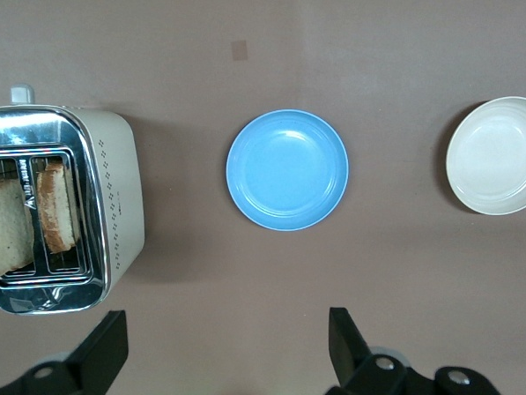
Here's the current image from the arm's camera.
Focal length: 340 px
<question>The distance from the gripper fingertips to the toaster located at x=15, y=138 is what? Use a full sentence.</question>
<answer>The Euclidean distance from the gripper fingertips to the toaster located at x=15, y=138 is 0.342 m.</answer>
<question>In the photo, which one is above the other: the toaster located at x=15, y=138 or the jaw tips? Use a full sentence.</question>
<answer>The toaster located at x=15, y=138 appears above the jaw tips in the photo.</answer>
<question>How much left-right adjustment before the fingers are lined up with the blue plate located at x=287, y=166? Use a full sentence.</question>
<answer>Compared with the fingertips, the blue plate located at x=287, y=166 sits off to the side by 0.068 m to the right.</answer>
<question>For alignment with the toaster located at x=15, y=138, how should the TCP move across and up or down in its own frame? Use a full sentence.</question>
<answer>Aligning the claw with the toaster located at x=15, y=138 in the gripper frame takes 0.249 m to the left and 0.097 m up.</answer>
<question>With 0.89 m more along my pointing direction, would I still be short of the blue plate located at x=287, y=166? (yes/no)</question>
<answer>no</answer>
